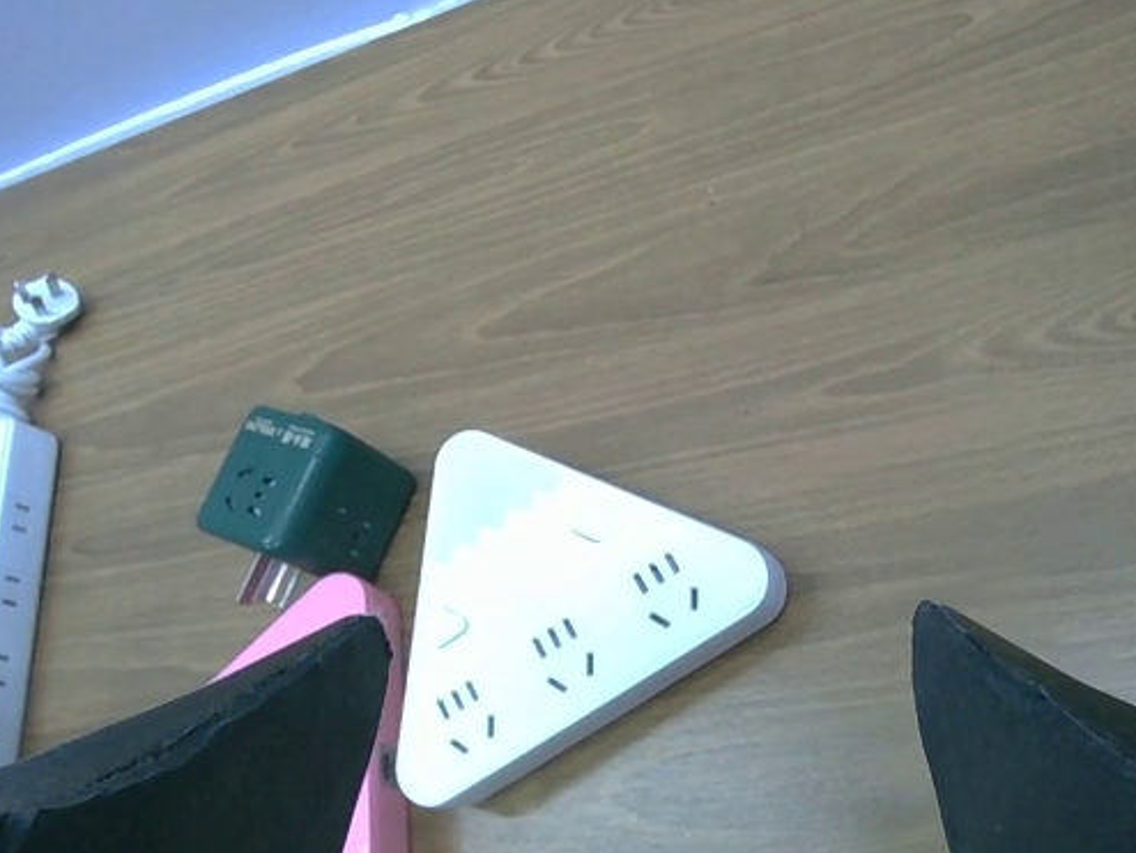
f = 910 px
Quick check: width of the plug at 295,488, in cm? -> 7.4 centimetres
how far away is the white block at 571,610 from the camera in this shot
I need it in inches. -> 12.2 inches
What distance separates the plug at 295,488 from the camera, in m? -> 0.350 metres
